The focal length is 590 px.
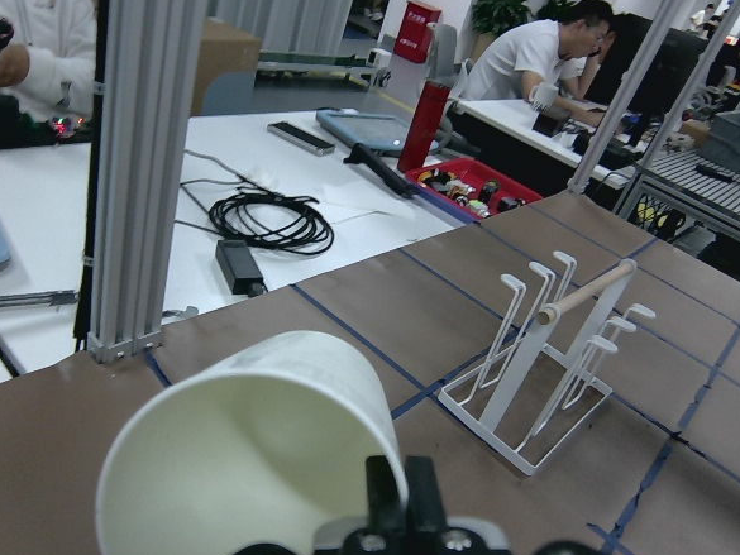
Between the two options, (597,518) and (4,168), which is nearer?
(597,518)

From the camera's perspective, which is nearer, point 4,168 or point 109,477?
point 109,477

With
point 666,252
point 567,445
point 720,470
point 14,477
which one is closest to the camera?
point 14,477

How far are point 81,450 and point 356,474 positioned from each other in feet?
1.235

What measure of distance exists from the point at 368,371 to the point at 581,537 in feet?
1.529

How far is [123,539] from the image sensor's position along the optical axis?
0.532 ft

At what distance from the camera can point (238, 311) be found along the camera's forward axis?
2.294 feet

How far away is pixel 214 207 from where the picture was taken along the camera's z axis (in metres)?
1.018

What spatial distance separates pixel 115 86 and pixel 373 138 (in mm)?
1124

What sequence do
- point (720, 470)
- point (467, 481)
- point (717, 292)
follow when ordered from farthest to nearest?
point (717, 292) > point (720, 470) > point (467, 481)

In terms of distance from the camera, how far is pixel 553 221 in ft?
4.119

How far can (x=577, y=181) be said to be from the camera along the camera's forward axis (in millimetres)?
1388

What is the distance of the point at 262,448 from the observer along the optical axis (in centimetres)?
21.0

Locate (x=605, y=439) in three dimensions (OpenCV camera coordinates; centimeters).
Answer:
(28.1, 19.4, 70.2)

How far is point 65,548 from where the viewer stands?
418 mm

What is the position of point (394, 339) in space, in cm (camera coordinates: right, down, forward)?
(3.0, 7.9, 74.4)

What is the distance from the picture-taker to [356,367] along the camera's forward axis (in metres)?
0.198

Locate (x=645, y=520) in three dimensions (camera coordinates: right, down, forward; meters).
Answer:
(0.287, 0.253, 0.609)

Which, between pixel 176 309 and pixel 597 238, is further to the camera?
pixel 597 238

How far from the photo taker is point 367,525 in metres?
0.125

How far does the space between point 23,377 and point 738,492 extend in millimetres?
784

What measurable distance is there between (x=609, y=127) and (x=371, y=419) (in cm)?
130.2

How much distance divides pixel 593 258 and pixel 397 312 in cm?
54.0
